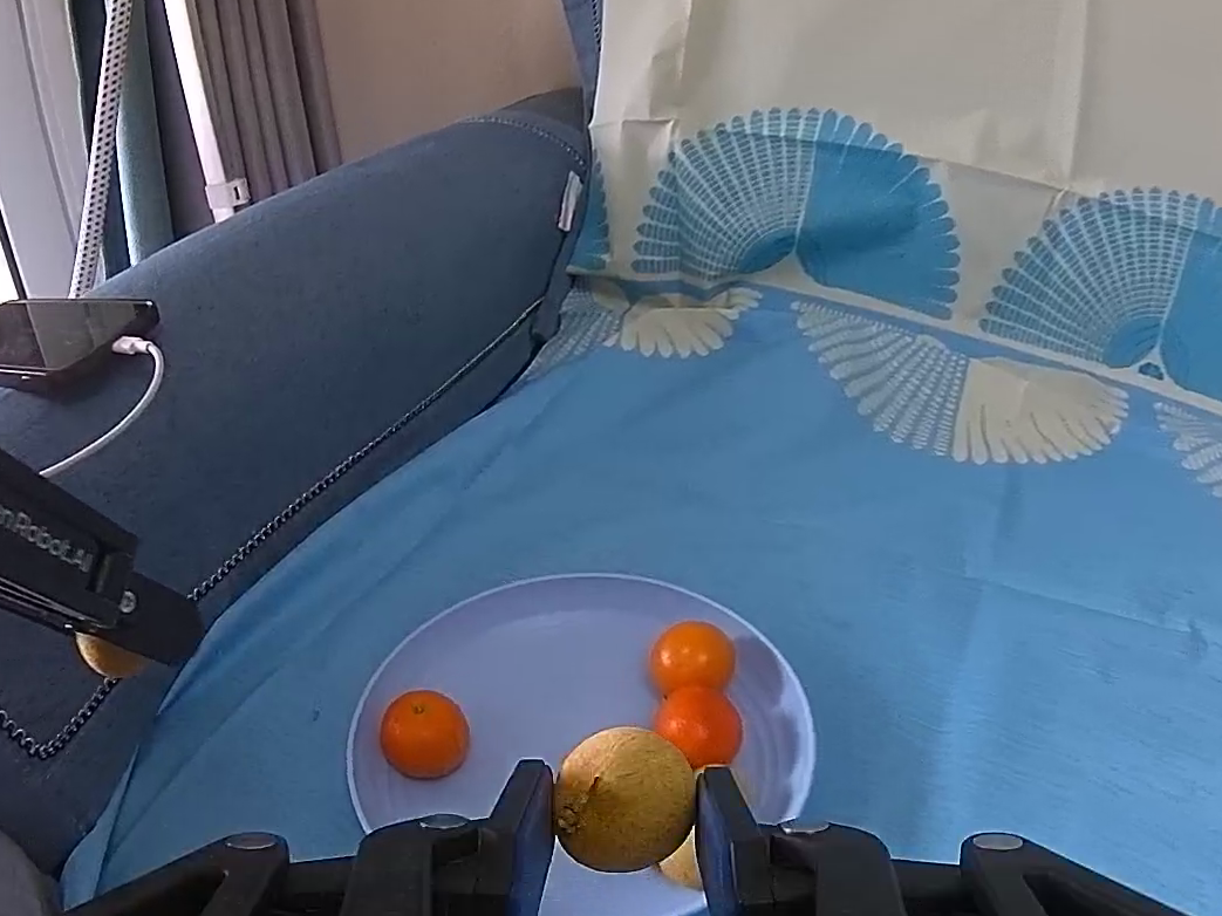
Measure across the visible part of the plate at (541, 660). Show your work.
Actual size ~ 19.4 cm
Opposite edges: (359, 703), (805, 695)
Size in the image = sqrt((805 - 359)**2 + (703 - 695)**2) = 446 px
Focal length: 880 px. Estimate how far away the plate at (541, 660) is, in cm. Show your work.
Distance from the camera = focal length * actual size / size in the image = 880 * 19.4 / 446 = 38.3 cm
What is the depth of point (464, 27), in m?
0.841
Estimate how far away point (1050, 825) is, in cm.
33.5
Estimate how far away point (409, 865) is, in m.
0.087
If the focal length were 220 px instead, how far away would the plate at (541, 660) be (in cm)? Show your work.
Distance from the camera = focal length * actual size / size in the image = 220 * 19.4 / 446 = 9.6 cm
